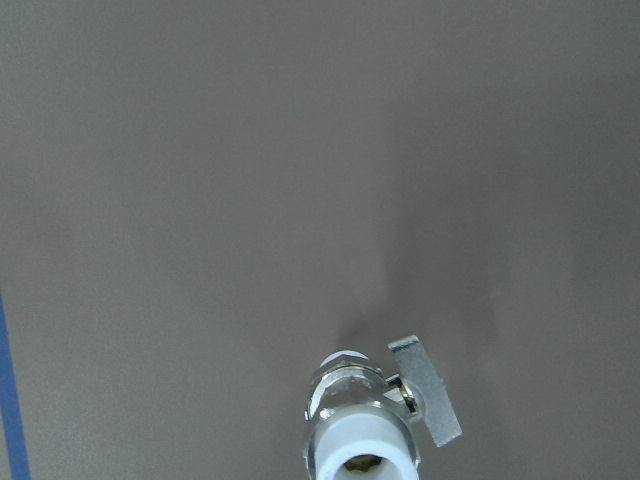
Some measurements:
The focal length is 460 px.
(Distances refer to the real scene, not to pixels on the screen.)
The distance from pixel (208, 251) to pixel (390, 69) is 130 mm.
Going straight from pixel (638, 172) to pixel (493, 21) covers 107 mm.
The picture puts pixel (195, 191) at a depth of 236 mm.
